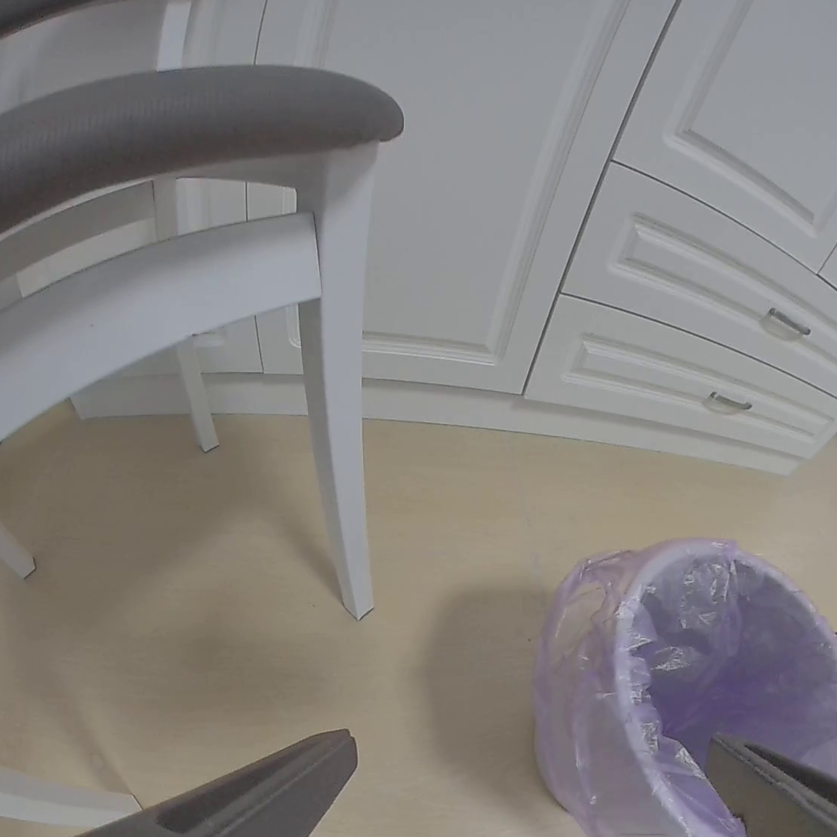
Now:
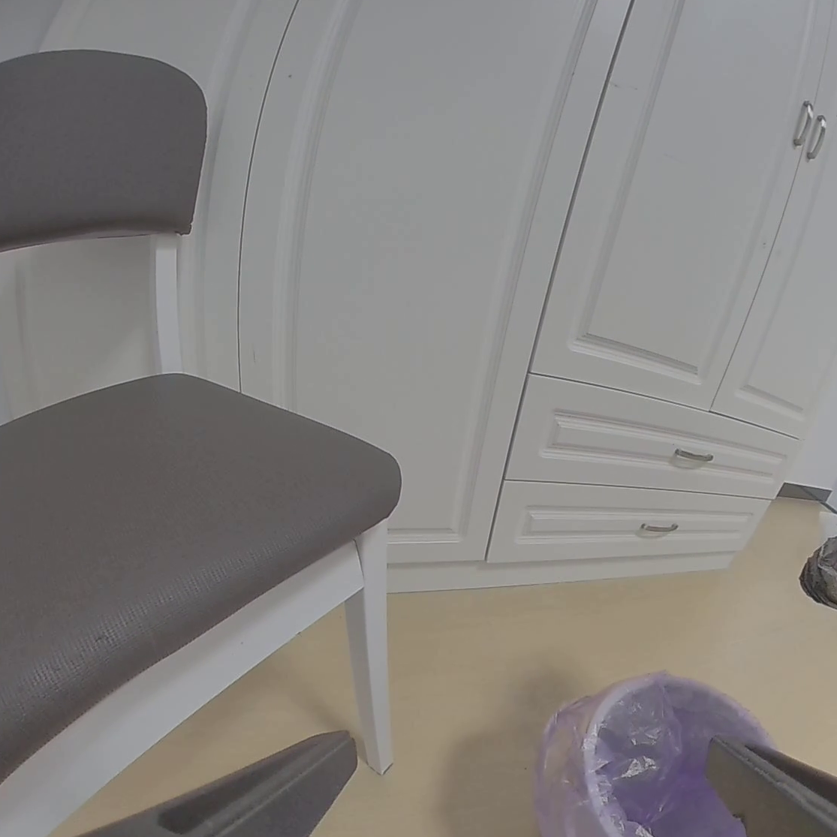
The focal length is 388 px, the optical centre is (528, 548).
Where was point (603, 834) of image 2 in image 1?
[627, 750]
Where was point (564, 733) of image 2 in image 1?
[591, 591]
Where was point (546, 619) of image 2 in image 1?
[582, 478]
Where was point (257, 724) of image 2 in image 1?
[227, 547]
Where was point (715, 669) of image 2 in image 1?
hidden
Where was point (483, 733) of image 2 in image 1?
[486, 589]
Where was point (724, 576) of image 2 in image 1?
[783, 483]
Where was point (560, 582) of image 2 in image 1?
[604, 442]
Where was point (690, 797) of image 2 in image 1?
[723, 714]
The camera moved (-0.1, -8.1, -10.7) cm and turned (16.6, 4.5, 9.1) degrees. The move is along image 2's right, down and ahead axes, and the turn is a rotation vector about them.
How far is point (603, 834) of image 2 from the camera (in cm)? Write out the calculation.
Same point in image 1: (627, 750)
Lens distortion: too large to triangulate
Depth by eye ≈ 26.0 cm
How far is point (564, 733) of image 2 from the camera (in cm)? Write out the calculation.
Same point in image 1: (591, 591)
Lens distortion: too large to triangulate
Depth by eye ≈ 35.3 cm
